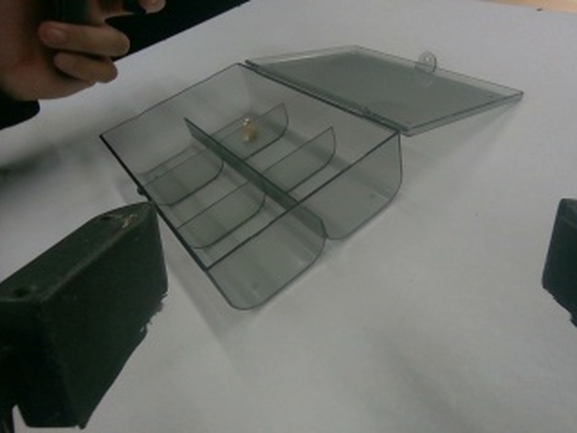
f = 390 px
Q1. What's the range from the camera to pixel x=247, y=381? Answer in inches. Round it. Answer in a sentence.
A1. Measured from the camera, pixel x=247, y=381 is 7in away.

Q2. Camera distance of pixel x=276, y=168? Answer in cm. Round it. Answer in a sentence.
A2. Pixel x=276, y=168 is at a depth of 28cm.

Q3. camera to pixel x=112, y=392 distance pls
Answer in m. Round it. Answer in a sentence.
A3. Seen from the camera, pixel x=112, y=392 lies at a depth of 0.19m.

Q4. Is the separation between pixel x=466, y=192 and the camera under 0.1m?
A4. no

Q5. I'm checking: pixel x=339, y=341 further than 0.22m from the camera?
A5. no

